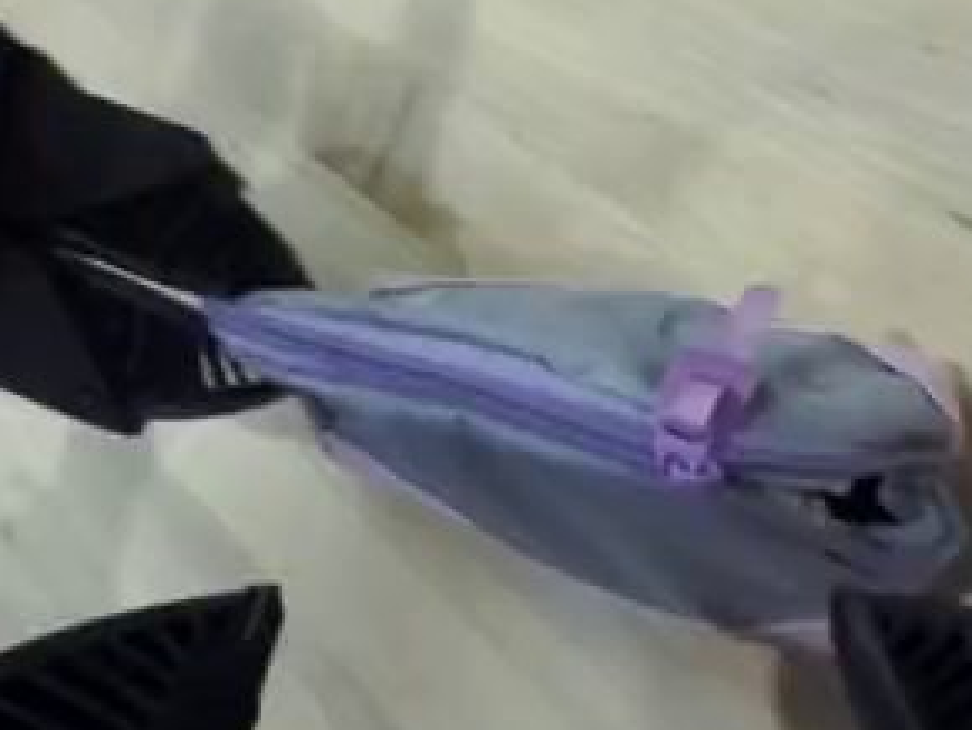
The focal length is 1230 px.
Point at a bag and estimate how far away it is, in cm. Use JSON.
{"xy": [698, 453], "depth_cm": 23.8}
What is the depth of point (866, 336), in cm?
33.0
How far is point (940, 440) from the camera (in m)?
0.270
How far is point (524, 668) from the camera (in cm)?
38.9
